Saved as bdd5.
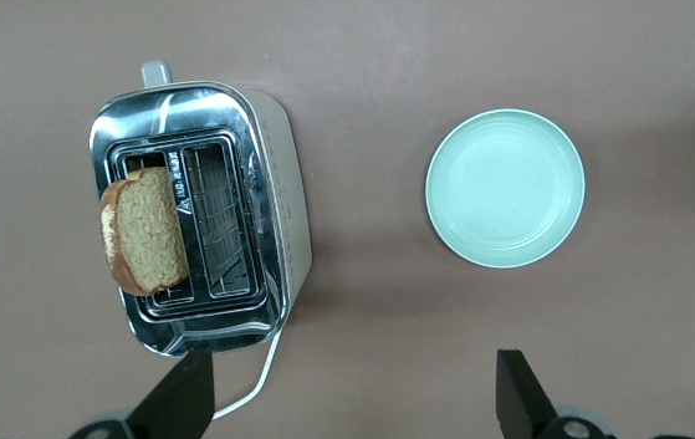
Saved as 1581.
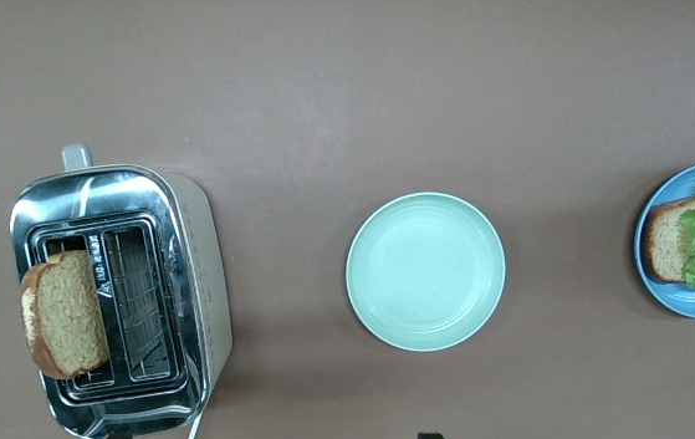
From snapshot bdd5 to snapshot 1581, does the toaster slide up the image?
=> No
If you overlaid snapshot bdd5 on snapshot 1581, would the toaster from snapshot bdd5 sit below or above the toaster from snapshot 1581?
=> Above
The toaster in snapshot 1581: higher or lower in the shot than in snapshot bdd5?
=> Lower
